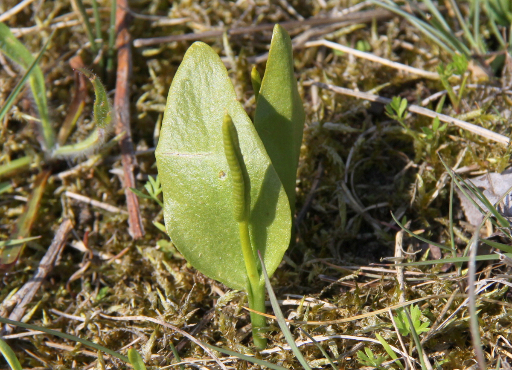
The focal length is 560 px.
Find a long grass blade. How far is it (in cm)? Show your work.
Pixel: (419, 236)
Endpoints: (391, 216), (450, 251)
Size in pixels = sqrt((450 - 391)**2 + (251 - 216)**2) = 69 px
True size ~ 1.4 cm
Depth = focal length * true size / size in pixels = 560 * 1.4 / 69 = 11.4 cm
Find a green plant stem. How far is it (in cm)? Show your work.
Pixel: (253, 285)
Endpoints: (244, 220), (263, 348)
Size in pixels = sqrt((263 - 244)**2 + (348 - 220)**2) = 129 px
True size ~ 2.7 cm
Depth = focal length * true size / size in pixels = 560 * 2.7 / 129 = 11.7 cm
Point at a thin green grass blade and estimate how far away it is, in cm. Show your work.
Pixel: (451, 222)
Endpoints: (451, 181), (453, 256)
Size in pixels = sqrt((453 - 451)**2 + (256 - 181)**2) = 75 px
True size ~ 1.6 cm
Depth = focal length * true size / size in pixels = 560 * 1.6 / 75 = 11.9 cm
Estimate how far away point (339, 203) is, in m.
0.150
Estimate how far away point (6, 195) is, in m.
0.165
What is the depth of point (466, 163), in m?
0.150
